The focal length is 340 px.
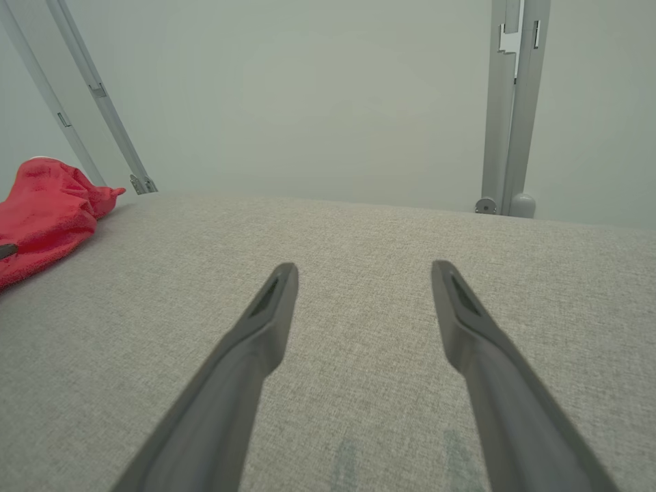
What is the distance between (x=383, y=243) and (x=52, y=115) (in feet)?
3.21

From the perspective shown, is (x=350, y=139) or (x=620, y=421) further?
(x=350, y=139)

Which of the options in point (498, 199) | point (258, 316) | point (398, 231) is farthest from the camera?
point (498, 199)

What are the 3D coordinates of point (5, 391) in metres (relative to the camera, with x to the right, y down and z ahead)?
(-0.217, 0.098, 0.230)

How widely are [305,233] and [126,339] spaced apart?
16.4cm

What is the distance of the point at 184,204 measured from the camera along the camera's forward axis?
46.2cm

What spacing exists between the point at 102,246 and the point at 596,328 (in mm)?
458

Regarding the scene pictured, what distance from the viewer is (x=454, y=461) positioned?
138 mm

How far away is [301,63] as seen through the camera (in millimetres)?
613

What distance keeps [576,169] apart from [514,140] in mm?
104

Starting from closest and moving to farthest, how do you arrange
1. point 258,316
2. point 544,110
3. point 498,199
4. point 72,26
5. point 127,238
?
1. point 258,316
2. point 127,238
3. point 544,110
4. point 498,199
5. point 72,26

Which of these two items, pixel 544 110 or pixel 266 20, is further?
pixel 266 20

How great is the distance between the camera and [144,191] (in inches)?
42.62

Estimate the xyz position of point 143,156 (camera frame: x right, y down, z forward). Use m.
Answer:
(-0.538, -0.261, 1.016)

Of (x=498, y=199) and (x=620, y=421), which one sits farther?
(x=498, y=199)

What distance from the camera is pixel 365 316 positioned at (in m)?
0.22

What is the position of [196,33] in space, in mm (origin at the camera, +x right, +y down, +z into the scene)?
(-266, -431, 689)

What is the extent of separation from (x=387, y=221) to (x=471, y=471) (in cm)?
22.3

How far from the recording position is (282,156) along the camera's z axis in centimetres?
75.6

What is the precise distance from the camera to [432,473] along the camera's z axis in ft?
0.45

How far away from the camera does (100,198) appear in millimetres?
453

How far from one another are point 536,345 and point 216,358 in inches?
6.78

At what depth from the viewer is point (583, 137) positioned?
0.47 meters
